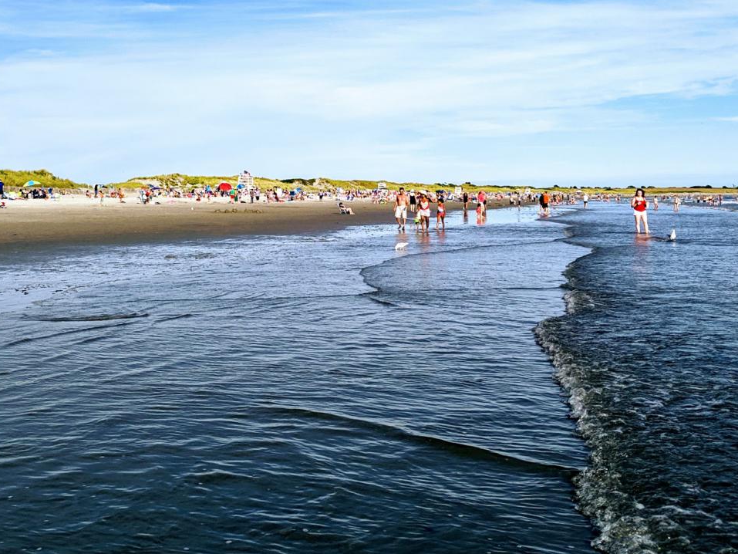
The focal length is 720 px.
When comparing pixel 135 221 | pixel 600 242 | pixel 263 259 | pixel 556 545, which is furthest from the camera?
pixel 135 221

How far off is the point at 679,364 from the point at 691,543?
5217 mm

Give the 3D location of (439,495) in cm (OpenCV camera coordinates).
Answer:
(52, 162, 539)

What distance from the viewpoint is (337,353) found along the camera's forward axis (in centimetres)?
1028

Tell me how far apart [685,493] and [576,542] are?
1.22 m

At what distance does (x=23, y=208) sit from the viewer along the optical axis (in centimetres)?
5481

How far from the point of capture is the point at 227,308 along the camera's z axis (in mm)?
14133

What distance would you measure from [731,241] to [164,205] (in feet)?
189

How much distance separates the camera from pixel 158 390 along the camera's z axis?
319 inches

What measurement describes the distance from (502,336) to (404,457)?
18.9 ft

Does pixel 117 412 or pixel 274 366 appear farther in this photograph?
pixel 274 366

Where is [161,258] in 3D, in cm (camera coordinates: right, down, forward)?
(-702, -61, 2435)

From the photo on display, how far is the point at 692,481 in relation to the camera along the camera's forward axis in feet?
18.5

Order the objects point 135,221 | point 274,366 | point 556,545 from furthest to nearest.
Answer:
point 135,221 > point 274,366 > point 556,545

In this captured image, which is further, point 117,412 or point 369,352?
point 369,352

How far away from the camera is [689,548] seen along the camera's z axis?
463 cm

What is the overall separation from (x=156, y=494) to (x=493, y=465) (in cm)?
270

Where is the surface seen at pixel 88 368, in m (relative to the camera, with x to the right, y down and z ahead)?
(-3.54, 1.15, 9.07)

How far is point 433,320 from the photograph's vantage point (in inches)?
514

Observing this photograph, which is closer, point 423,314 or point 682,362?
point 682,362

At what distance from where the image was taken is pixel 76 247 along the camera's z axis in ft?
92.6

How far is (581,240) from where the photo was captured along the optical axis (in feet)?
124

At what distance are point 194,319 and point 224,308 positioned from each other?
4.52ft
